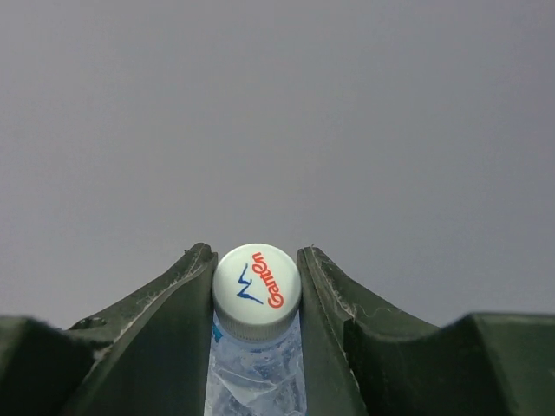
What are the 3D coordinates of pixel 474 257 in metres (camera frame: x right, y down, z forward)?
(0.292, 0.074, 0.566)

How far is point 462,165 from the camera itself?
51.1 centimetres

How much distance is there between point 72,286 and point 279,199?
39.7 centimetres

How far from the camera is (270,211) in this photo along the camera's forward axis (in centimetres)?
54.9

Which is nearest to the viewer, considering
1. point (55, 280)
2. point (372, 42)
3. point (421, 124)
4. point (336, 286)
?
point (336, 286)

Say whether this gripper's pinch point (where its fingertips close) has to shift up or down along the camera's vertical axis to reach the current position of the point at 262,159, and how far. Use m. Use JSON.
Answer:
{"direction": "up", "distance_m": 0.085}

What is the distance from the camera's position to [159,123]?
1.638 ft

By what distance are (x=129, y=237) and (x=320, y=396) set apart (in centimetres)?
54.8

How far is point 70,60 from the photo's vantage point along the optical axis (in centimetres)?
46.9

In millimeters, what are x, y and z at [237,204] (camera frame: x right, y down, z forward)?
(-59, -4, 547)

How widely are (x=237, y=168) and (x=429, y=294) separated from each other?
0.359 metres

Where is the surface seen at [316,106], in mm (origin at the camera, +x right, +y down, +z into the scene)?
(49, -130, 481)

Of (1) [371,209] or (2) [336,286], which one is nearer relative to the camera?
(2) [336,286]

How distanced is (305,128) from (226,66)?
127 mm

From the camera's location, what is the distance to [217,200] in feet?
1.788

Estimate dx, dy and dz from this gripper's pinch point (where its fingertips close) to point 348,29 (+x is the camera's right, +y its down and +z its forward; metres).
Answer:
(0.091, -0.228, 0.292)

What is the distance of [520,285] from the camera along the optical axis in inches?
22.73

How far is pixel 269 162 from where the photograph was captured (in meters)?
0.517

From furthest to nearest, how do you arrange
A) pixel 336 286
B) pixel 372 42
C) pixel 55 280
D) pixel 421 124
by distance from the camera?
pixel 55 280 > pixel 421 124 > pixel 372 42 > pixel 336 286

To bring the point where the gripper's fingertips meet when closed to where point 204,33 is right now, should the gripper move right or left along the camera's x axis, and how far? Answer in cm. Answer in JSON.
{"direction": "left", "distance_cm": 8.0}

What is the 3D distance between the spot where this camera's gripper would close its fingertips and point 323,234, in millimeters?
420

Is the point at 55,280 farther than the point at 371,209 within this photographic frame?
Yes

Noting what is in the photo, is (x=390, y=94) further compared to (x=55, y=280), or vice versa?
(x=55, y=280)

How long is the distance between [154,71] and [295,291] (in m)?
0.431

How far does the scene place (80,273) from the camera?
0.620 meters

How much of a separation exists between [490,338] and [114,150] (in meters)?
0.555

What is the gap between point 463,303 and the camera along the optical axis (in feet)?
1.965
